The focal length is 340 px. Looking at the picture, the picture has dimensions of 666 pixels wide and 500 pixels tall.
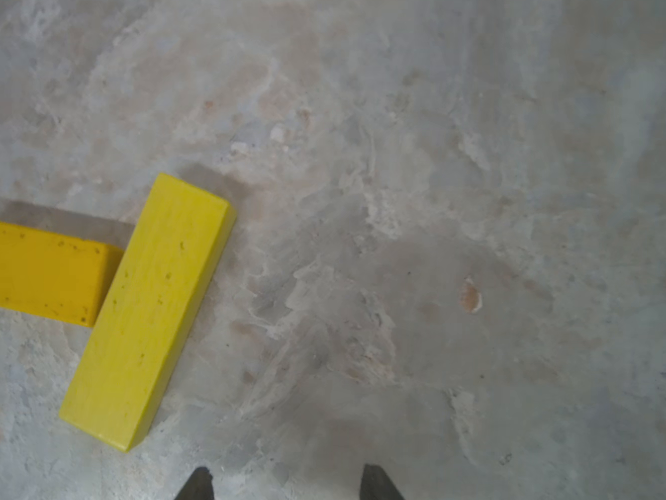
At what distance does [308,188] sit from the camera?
13.7cm

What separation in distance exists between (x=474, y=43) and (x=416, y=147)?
4.5 centimetres

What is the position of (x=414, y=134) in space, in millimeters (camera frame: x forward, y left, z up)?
(143, -30, 41)

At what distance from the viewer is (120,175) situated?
13.3 cm

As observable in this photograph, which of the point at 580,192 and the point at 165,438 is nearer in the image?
the point at 165,438

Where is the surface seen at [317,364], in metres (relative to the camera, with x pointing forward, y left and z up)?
(0.125, 0.006, -0.041)

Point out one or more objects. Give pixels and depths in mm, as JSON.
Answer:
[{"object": "lemon-yellow block", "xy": [148, 309], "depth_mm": 111}, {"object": "darker yellow block", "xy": [27, 272], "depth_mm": 110}]

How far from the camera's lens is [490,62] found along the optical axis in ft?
0.491

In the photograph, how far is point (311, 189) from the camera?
0.449ft

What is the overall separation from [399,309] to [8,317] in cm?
15.8

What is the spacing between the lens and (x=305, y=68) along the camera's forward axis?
14.5 cm

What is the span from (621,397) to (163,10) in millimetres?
227

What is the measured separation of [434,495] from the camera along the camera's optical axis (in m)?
0.120

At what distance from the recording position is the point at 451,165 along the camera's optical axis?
0.142 metres

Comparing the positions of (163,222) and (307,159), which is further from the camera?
(307,159)

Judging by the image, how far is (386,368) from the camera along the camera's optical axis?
4.98 inches

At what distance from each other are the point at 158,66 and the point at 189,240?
3.04 inches
